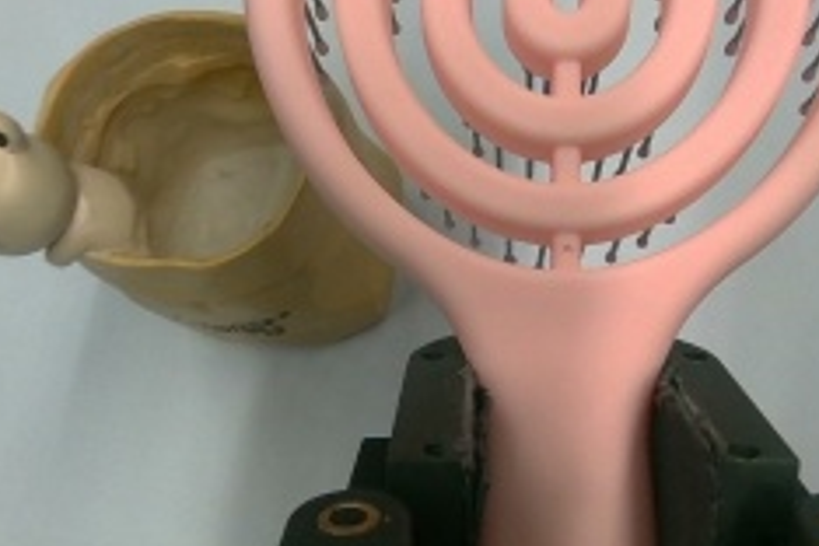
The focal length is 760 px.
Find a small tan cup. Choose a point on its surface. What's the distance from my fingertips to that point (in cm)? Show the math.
Where the fingertips would meet: pixel (554, 400), depth ≈ 11.4 cm
Small tan cup: pixel (246, 267), depth ≈ 17.2 cm
Ahead = object depth − fingertip depth = 17.2 − 11.4 = 5.8 cm
Right of the fingertips ≈ -6.5 cm
Down from the fingertips ≈ -2.6 cm
Straight-line distance = √(ahead² + right² + down²) = √(5.8² + (-6.5)² + (-2.6)²) = 9.1 cm
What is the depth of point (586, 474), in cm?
7.9
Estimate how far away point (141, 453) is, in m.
0.247
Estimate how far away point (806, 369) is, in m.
0.212
